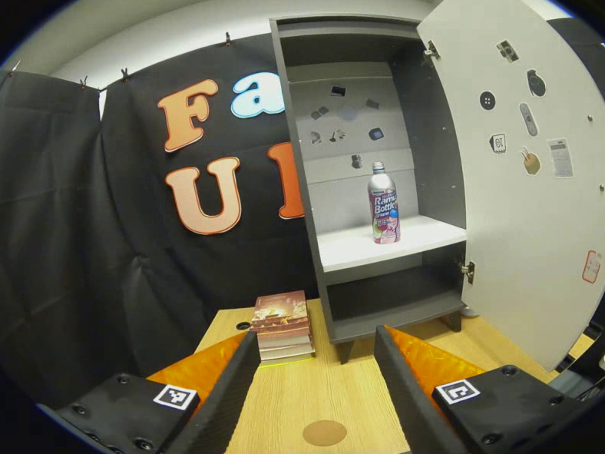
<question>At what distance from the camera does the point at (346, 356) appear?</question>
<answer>23.2 inches</answer>
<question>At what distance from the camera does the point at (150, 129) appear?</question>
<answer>33.4 inches</answer>
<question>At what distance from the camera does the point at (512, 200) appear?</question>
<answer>12.1 inches</answer>
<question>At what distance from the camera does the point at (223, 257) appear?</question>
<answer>39.1 inches</answer>
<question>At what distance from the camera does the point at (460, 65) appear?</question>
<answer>12.4 inches</answer>
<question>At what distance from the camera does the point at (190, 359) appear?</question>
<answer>4.1 inches</answer>
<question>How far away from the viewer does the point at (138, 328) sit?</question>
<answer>31.5 inches</answer>
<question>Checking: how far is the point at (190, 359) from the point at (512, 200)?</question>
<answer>19.0 inches</answer>
